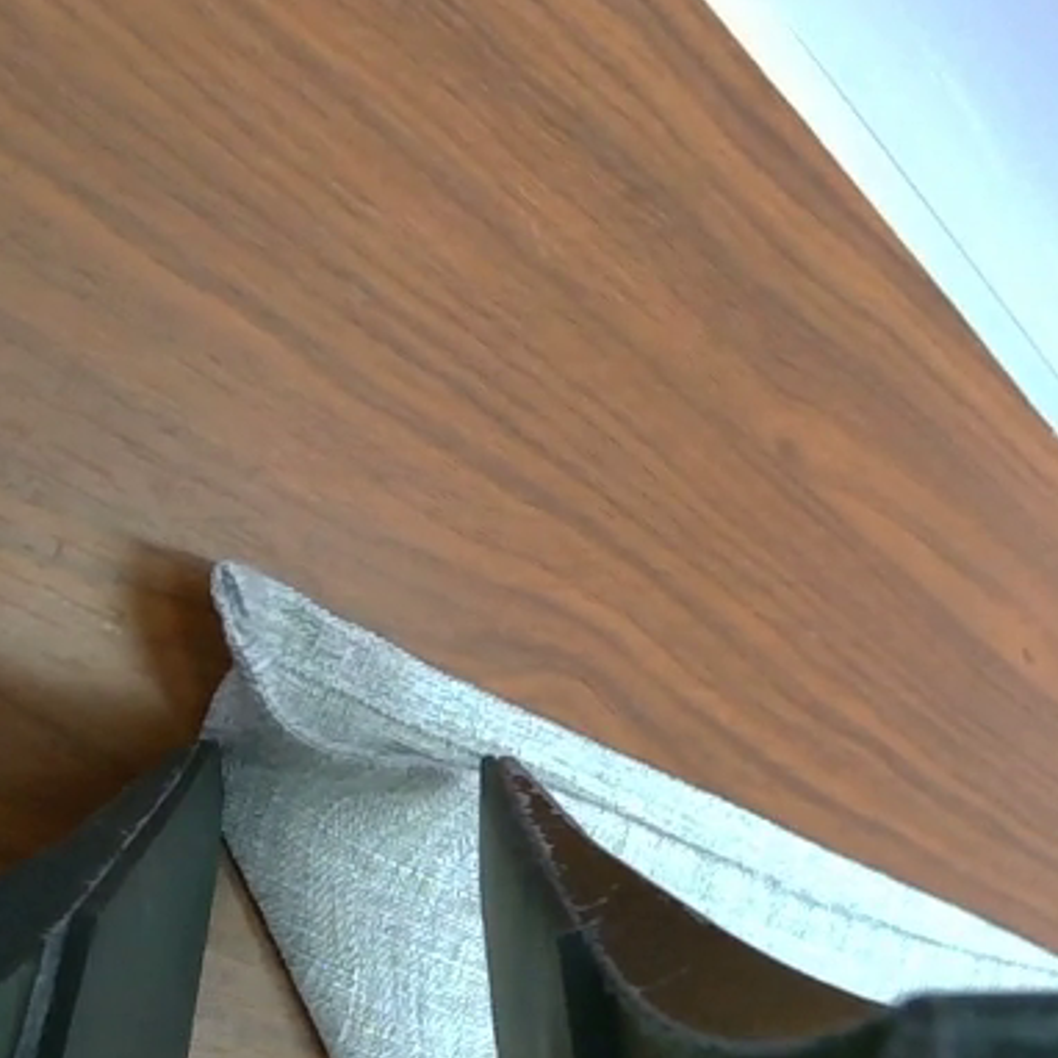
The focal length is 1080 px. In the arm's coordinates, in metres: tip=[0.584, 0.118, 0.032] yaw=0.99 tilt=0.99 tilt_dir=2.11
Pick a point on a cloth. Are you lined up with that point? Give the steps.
Cloth: pixel (353, 746)
Going straight down, the gripper lands at: (301, 768)
Offset right in the picture ≈ 0.010 m
Offset up in the picture ≈ 0.003 m
Picture right, in the arm's axes = (cos(yaw), sin(yaw)) = (cos(0.99), sin(0.99)) = (0.549, 0.836)
Picture up, in the arm's axes = (-sin(yaw), cos(yaw)) = (-0.836, 0.549)
Move = offset right × picture right + offset up × picture up = 0.010 × (0.549, 0.836) + 0.003 × (-0.836, 0.549) = (0.003, 0.010) m
Goal = tip + move = (0.584, 0.118) + (0.003, 0.010) = (0.587, 0.128) m
Distance to move = √(0.003² + 0.010²) = 0.010 m
Lined up (within 0.02 m)? 0.010 < 0.02, so yes
